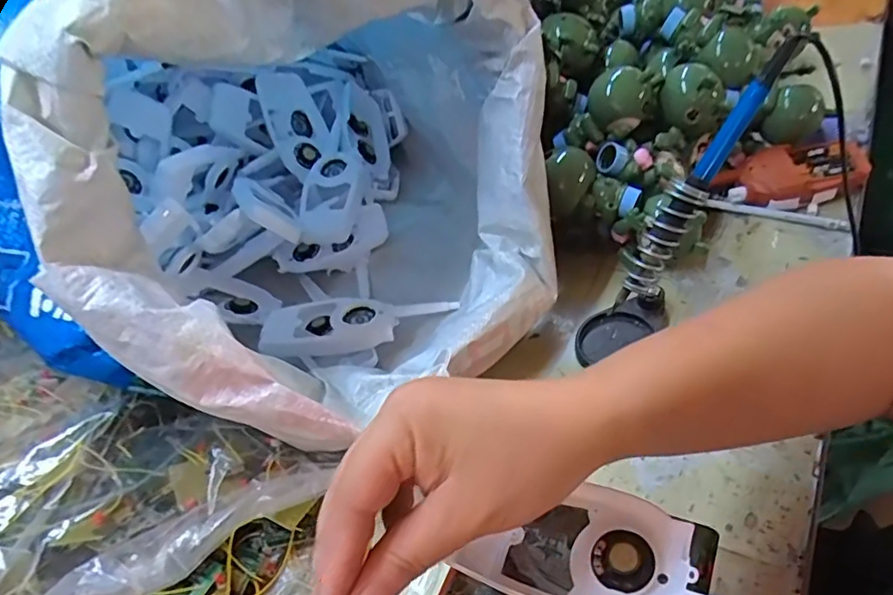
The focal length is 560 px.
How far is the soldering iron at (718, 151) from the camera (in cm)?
38.2
